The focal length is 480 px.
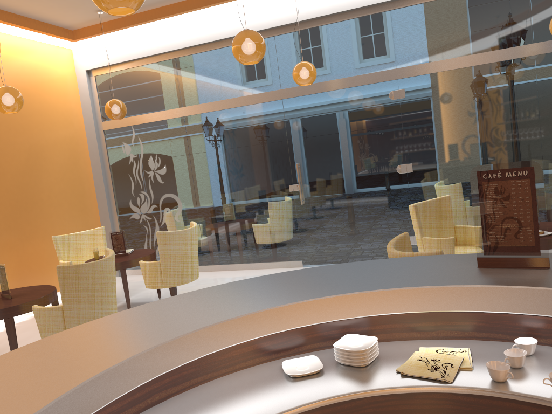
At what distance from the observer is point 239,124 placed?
721 centimetres

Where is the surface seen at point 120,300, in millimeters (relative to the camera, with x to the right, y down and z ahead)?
(-2147, 1291, 6599)

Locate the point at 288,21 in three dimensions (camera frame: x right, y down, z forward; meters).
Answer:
(0.18, -2.59, 6.68)

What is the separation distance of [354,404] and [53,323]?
3163 millimetres

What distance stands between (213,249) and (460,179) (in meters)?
3.83

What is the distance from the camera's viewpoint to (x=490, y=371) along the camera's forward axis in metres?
1.58

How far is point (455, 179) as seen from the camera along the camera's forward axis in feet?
20.7

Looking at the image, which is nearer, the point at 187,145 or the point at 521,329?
the point at 521,329

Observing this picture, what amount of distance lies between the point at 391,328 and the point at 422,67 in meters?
5.06

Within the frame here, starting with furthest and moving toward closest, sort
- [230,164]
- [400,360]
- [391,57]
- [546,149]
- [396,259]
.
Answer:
[230,164] > [391,57] > [546,149] > [396,259] > [400,360]

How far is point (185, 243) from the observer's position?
552cm

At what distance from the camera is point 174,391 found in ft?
5.82

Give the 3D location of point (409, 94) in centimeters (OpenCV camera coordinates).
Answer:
(178, -150, 637)

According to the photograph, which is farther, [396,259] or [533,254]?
[396,259]

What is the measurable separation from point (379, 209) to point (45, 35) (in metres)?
5.48

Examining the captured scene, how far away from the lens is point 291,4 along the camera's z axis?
21.8ft

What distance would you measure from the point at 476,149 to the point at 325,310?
5.12 metres

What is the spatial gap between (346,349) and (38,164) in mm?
6543

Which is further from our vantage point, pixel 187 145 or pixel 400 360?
pixel 187 145

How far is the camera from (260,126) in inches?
280

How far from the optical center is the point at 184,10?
669cm

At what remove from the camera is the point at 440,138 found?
20.7 feet

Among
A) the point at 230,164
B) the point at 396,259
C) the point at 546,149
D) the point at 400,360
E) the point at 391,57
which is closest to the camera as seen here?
the point at 400,360
